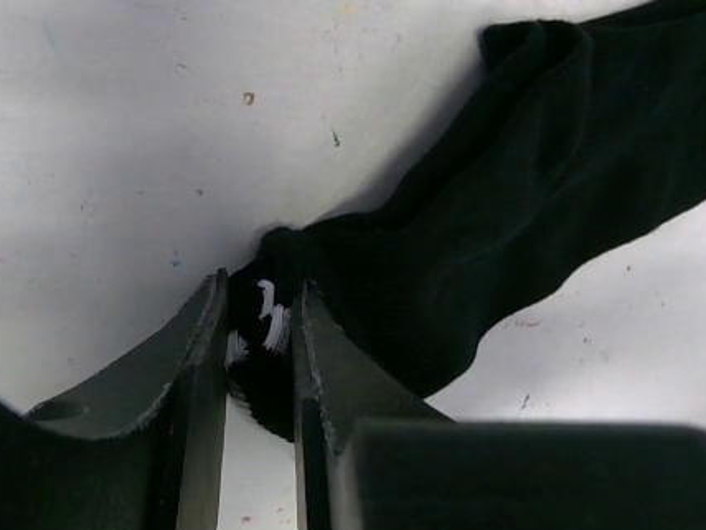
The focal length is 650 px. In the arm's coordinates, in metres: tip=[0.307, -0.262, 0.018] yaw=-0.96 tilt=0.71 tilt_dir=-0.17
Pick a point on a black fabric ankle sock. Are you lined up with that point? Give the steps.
Black fabric ankle sock: at (601, 127)
Going straight down, the gripper lands at: (262, 290)
Offset right in the image ≈ 0.111 m
Offset up in the image ≈ 0.025 m
Image right, in the arm's axes = (cos(yaw), sin(yaw)) = (cos(-0.96), sin(-0.96)) = (0.574, -0.819)
Image up, in the arm's axes = (-sin(yaw), cos(yaw)) = (0.819, 0.574)
Move = offset right × image right + offset up × image up = 0.111 × (0.574, -0.819) + 0.025 × (0.819, 0.574) = (0.084, -0.077) m
Goal = tip + move = (0.307, -0.262) + (0.084, -0.077) = (0.391, -0.339) m
Length of the move = √(0.084² + (-0.077)²) = 0.114 m
Lined up (within 0.02 m)? 0.114 ≥ 0.02, so no
